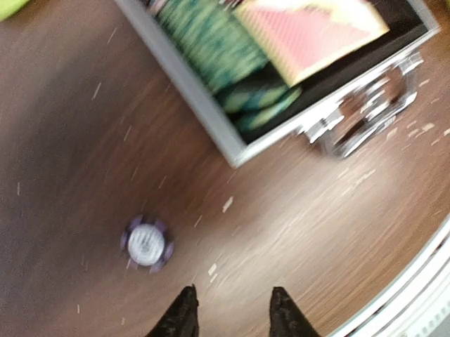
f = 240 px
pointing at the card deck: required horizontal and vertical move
0.049 m right and 0.119 m up
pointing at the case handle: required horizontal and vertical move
0.098 m right and 0.061 m up
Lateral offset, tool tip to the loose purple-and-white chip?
0.064 m left
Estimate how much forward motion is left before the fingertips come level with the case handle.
0.094 m
